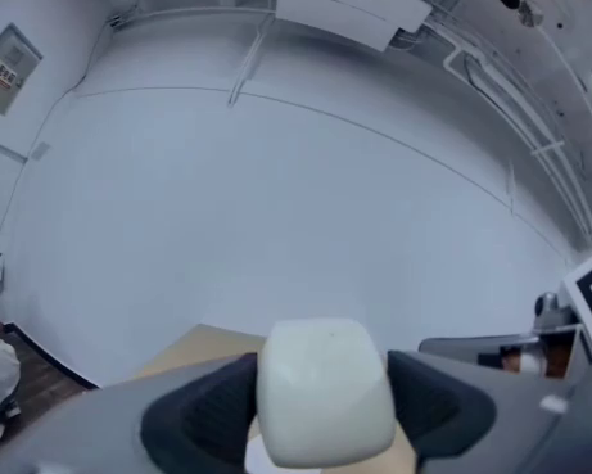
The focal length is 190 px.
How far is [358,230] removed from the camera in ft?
3.258

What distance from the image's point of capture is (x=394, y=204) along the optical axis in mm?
1043

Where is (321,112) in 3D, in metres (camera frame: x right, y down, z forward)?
(0.143, -0.761, 1.083)

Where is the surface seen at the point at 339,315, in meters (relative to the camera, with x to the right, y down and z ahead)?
(0.220, 0.397, 0.911)

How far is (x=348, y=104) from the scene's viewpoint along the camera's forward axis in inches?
44.13

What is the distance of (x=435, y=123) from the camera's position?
3.967 feet

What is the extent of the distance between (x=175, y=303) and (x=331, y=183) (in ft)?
3.299

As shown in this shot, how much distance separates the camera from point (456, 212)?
1102mm

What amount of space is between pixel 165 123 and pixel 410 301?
5.796 feet

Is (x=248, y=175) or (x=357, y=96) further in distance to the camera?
(x=357, y=96)

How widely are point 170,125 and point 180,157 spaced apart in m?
0.251

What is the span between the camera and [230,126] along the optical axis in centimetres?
100.6

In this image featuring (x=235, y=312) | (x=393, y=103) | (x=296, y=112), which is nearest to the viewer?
(x=235, y=312)

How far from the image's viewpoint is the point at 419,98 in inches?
48.51

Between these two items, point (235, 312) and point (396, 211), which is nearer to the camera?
point (235, 312)

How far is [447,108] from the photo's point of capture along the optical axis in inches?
50.00

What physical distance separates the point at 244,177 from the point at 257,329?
2.474ft
